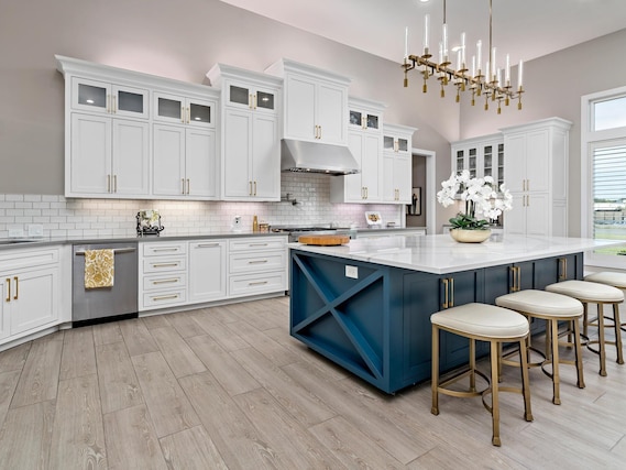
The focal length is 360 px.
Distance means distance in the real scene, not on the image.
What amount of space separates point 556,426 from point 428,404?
25.0 inches

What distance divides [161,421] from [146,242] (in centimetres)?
236

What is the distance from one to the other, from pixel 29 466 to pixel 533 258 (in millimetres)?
2945

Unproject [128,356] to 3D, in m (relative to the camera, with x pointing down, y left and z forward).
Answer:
(0.97, 1.49, 2.82)

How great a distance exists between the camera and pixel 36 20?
3.69 metres

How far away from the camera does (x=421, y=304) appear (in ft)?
7.77

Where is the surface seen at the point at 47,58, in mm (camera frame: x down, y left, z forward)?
(-1894, 2857, 3740)

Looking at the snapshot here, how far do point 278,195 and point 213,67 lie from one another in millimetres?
1825

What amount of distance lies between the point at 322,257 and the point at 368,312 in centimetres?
59

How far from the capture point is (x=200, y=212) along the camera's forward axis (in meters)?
4.75

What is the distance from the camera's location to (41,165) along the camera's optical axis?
3.74 meters

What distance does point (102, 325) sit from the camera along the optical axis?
3.61 m

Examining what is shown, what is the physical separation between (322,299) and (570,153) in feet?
19.7

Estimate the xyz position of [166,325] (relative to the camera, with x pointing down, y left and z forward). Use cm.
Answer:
(93, 152, 365)

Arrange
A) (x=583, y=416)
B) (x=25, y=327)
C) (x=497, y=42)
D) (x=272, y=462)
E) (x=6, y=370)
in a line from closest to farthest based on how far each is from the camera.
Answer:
(x=272, y=462)
(x=583, y=416)
(x=6, y=370)
(x=25, y=327)
(x=497, y=42)

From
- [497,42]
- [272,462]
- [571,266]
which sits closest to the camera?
[272,462]

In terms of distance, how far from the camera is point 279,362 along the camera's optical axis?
2730 mm

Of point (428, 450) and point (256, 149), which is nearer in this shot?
point (428, 450)

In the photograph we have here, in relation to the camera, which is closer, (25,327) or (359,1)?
(25,327)

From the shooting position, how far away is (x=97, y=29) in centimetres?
405

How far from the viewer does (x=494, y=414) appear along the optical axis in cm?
181

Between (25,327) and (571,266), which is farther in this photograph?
(571,266)

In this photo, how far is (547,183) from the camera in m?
6.20
